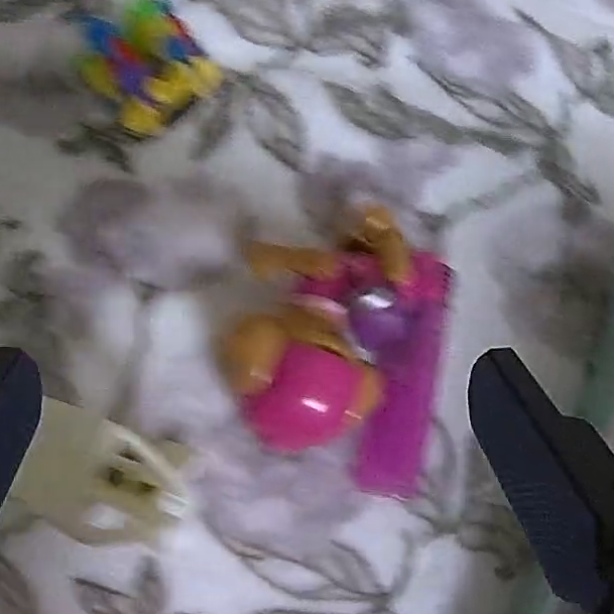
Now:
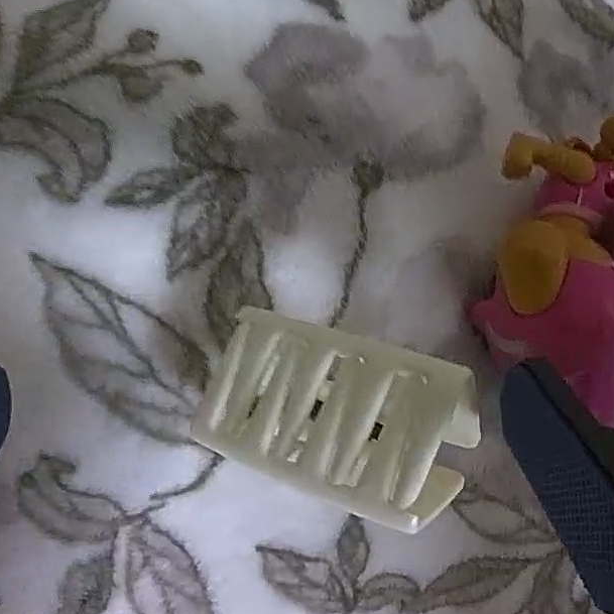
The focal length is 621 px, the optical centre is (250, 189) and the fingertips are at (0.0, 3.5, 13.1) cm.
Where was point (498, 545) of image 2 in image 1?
[298, 600]
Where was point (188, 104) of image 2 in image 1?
[10, 252]
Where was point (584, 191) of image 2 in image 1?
[326, 285]
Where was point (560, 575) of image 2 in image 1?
out of view
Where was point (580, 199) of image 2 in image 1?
[317, 292]
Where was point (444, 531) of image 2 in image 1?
[237, 582]
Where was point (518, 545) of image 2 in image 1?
[321, 601]
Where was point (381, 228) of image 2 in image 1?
[157, 332]
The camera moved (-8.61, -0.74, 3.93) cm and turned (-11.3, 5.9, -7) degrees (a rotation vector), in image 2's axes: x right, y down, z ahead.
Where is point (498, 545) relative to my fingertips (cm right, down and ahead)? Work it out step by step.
Match in image 1: (298, 600)
Lens distortion: too large to triangulate
Estimated depth ~ 14.3 cm
Right of the camera ~ 7.0 cm
Down from the camera ~ 10.0 cm
From the fingertips = (right, down, depth) - fingertips = (7.0, 10.0, 14.3) - (0.0, 3.5, 13.1) = (7.0, 6.5, 1.2) cm
Would the fingertips close on that exact spot? no
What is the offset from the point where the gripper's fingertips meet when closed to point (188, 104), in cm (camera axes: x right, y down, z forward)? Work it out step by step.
Match in image 1: (10, 252)
Lens distortion: noticeable, but triangulation still works here
Without the rotation = (10, 252) rotated by (11.3, -5.9, 7) degrees = (-67, 94)
Shift in x = -67 - 188 = -255 px
Pixels from centre = -67 - 250 = -317 px
Depth = (focal length * move right - pixels from centre * move ahead) / shift = (621 * (-8.61) - (-317) * 3.93) / (-255) = (-5346.81 - (-1245.81)) / (-255) = -4101 / (-255) = 16.1 cm
Right of the camera = (x - centre x) * depth / focal length = (188 - 250) * 16.1 / 621 = -1.6 cm
Down from the camera = (y - centre y) * depth / focal length = (104 - 189) * 16.1 / 621 = -2.2 cm
From the fingertips = (right, down, depth) - fingertips = (-1.6, -2.2, 16.1) - (0.0, 3.5, 13.1) = (-1.6, -5.7, 3.0) cm
Would the fingertips close on that exact spot? no
